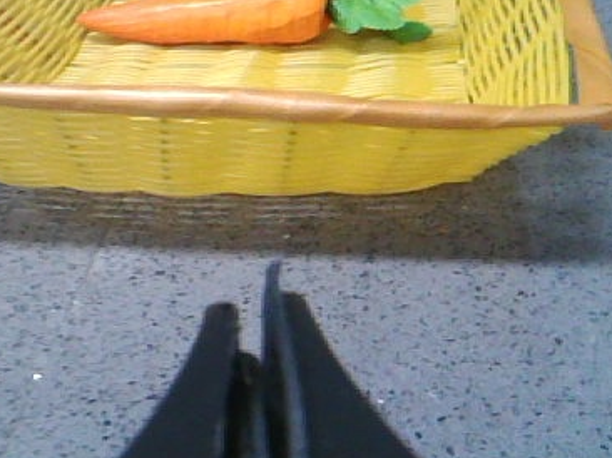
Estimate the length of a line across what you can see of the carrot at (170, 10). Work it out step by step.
True size ~ 13.8 cm
Edge pixels: (80, 15), (324, 3)
Apparent size = sqrt((324 - 80)**2 + (15 - 3)**2) = 244 px
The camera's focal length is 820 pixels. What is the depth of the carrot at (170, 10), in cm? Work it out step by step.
Distance from the camera = focal length * true size / apparent size = 820 * 13.8 / 244 = 46.4 cm
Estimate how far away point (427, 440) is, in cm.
25.3
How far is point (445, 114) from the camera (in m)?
0.27
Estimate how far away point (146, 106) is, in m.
0.28
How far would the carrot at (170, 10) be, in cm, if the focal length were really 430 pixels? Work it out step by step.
Distance from the camera = focal length * true size / apparent size = 430 * 13.8 / 244 = 24.3 cm
